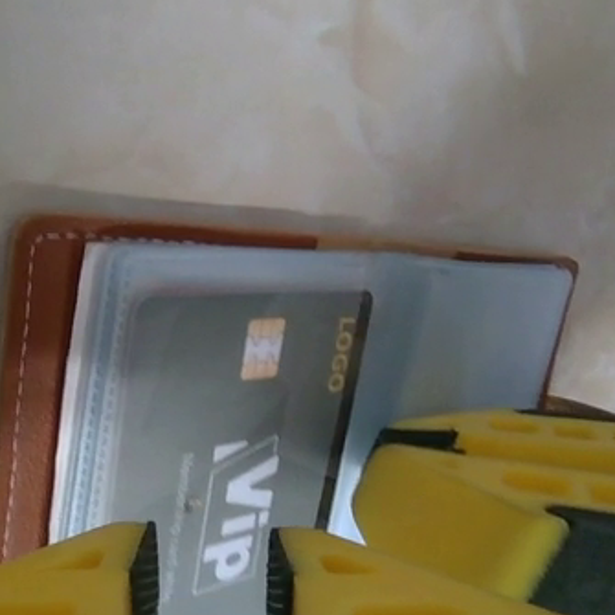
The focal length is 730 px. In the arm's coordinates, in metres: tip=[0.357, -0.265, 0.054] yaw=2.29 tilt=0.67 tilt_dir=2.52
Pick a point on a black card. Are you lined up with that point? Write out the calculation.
Black card: pixel (239, 380)
Spot straight below the gripper: (108, 469)
Error right in the image ≈ 0.026 m
Error up in the image ≈ 0.008 m
Image right, in the arm's axes = (cos(yaw), sin(yaw)) = (cos(2.29), sin(2.29)) = (-0.659, 0.752)
Image up, in the arm's axes = (-sin(yaw), cos(yaw)) = (-0.752, -0.659)
Move = error right × image right + error up × image up = 0.026 × (-0.659, 0.752) + 0.008 × (-0.752, -0.659) = (-0.023, 0.014) m
New position = tip + move = (0.357, -0.265) + (-0.023, 0.014) = (0.334, -0.251) m
Distance to move = √((-0.023)² + 0.014²) = 0.027 m
Lined up (within 0.02 m)? 0.027 ≥ 0.02, so no
